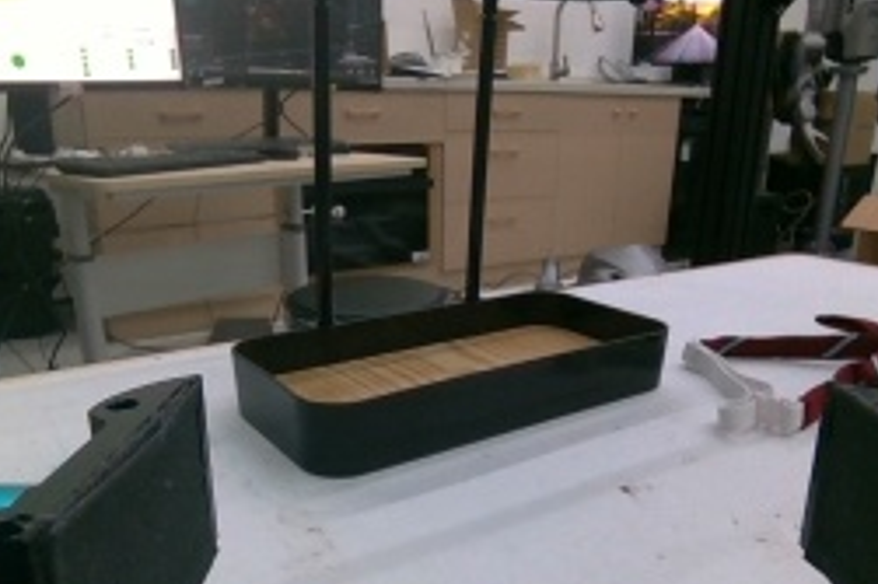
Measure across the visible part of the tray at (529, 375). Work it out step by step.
Actual size ~ 19.6 cm
Edge pixels: (248, 416), (662, 346)
Size in the image = sqrt((662 - 248)**2 + (416 - 346)**2) = 420 px
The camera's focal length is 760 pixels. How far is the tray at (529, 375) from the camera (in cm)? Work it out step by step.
Depth = focal length * actual size / size in the image = 760 * 19.6 / 420 = 35.5 cm
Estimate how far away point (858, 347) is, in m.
0.42
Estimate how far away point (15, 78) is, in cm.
145.5
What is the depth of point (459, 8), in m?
3.11
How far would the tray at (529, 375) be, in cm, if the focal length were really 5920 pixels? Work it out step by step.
Depth = focal length * actual size / size in the image = 5920 * 19.6 / 420 = 276.3 cm
